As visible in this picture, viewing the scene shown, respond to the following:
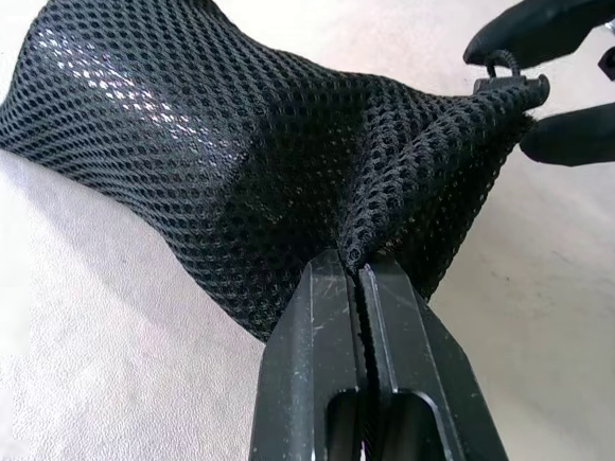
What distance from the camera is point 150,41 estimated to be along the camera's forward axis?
0.118 m

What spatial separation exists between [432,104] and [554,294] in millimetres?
112

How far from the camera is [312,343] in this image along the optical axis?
0.200 ft

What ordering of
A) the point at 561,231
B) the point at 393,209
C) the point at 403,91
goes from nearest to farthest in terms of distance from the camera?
the point at 393,209, the point at 403,91, the point at 561,231

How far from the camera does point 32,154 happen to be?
137 mm

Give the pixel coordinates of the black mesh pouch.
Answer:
(227, 183)

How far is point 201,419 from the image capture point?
10.7 cm

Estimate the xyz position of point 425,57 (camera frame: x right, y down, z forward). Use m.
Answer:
(0.076, -0.112, 0.271)

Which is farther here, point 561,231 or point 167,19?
point 561,231

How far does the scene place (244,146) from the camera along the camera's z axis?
10.0 cm

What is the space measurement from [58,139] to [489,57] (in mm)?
150

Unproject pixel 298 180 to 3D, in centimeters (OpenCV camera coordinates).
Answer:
(-0.2, -1.2, 10.5)

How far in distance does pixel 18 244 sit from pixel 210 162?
0.068 metres

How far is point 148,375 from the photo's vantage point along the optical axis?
10.9 cm

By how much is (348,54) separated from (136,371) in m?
0.207

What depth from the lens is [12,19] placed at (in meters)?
0.176

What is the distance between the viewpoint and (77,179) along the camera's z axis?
137mm

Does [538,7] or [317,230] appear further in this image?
[538,7]
